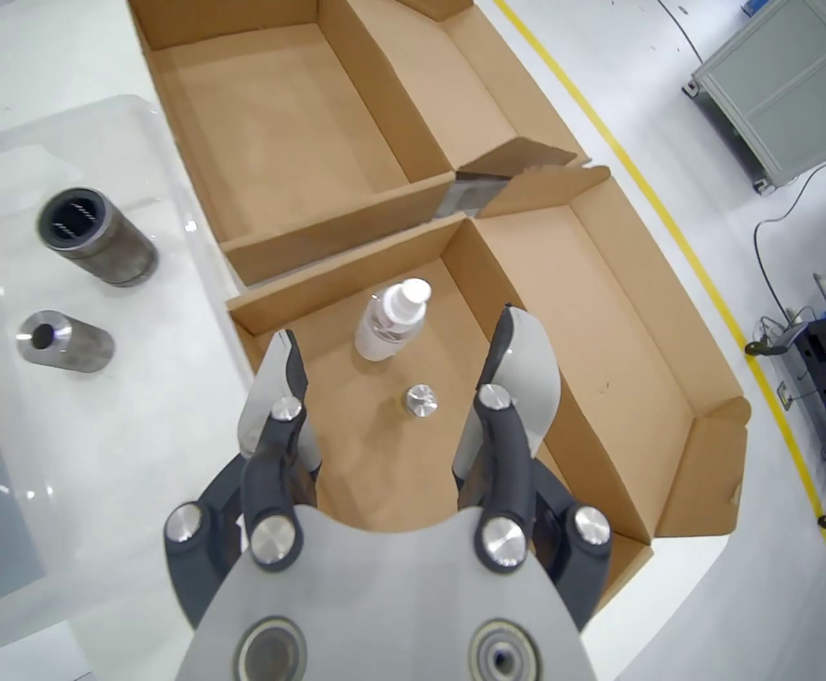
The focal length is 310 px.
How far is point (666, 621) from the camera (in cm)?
29.1
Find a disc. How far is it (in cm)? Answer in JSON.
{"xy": [422, 398], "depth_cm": 24.0}
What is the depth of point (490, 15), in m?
1.394
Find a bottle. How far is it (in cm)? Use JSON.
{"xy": [390, 321], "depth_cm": 18.5}
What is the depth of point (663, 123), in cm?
150.4
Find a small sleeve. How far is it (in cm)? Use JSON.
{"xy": [63, 339], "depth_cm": 19.7}
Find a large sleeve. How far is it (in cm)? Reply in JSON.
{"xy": [97, 236], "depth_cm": 19.9}
